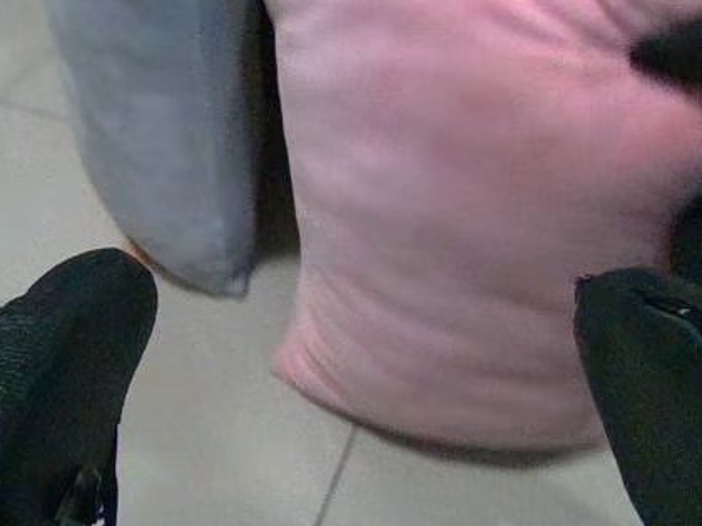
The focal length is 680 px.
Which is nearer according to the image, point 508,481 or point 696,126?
point 696,126

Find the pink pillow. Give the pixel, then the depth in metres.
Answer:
[480, 156], 0.347 metres

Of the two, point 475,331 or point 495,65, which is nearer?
point 495,65

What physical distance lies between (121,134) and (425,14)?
26.4 centimetres

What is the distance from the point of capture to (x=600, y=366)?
0.326ft

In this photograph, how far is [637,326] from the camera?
0.088 meters

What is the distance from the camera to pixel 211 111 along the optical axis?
464mm

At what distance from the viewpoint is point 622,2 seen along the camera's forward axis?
297 mm

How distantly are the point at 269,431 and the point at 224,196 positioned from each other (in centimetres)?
19.5

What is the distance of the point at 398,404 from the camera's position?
0.520 meters

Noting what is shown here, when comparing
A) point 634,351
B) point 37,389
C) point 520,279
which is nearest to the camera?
point 37,389

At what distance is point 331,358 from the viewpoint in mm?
529

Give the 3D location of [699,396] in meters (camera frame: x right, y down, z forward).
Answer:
(0.038, 0.014, 0.077)

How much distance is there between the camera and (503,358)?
0.444m

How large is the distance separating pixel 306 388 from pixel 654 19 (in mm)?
383

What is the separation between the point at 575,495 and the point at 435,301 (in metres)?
0.215

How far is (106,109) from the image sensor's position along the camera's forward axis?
1.564 feet

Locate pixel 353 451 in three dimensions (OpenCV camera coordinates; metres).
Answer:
(0.002, 0.150, 0.549)
